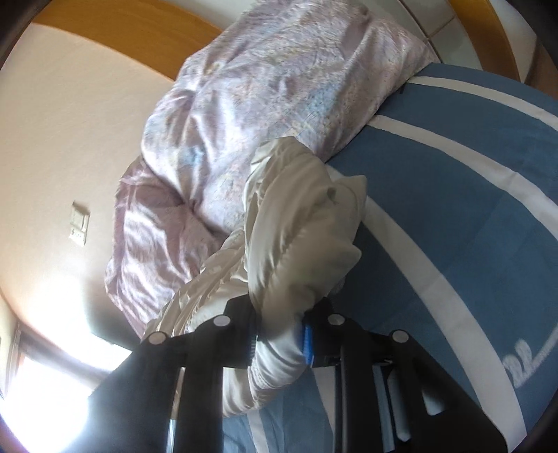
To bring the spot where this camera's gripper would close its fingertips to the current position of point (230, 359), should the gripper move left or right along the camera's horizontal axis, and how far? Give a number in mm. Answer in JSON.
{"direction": "left", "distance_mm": 20}

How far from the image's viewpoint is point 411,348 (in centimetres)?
6.0

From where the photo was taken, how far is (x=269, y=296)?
0.095 m

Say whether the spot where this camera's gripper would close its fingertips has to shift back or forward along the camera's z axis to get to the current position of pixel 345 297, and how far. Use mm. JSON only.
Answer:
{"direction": "forward", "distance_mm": 65}

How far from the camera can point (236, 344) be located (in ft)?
0.237

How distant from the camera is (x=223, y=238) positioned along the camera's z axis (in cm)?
43.5

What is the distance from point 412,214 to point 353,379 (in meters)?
0.173

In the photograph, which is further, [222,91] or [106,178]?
[106,178]

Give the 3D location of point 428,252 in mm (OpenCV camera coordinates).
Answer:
(125, 21, 146)

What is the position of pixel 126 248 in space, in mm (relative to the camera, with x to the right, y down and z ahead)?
(-439, 63, 500)

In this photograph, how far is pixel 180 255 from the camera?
42.8 cm

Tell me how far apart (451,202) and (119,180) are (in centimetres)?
71.0

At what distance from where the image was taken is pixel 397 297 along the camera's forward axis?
0.497 feet

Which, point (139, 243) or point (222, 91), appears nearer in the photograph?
point (222, 91)

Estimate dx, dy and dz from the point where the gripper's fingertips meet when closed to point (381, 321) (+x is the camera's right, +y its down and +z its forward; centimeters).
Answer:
(8.4, 4.2, 2.2)

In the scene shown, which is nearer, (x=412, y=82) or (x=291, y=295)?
(x=291, y=295)

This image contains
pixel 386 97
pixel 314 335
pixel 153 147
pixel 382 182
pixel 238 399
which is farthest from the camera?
pixel 153 147

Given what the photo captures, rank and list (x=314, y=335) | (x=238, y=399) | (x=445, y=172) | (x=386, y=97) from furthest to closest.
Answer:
(x=386, y=97) > (x=445, y=172) > (x=238, y=399) > (x=314, y=335)

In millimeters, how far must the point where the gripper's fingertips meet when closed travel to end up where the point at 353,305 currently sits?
94

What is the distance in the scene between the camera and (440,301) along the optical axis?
119 mm

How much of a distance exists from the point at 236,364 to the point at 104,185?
26.67 inches

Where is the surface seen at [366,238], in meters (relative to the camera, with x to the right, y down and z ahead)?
(0.091, 0.012, 0.209)

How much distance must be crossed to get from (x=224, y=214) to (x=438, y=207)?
354 millimetres

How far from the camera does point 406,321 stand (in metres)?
0.134

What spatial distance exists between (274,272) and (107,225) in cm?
74.1

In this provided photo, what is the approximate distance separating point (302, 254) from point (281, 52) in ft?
1.067

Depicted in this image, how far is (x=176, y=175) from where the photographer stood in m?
0.388
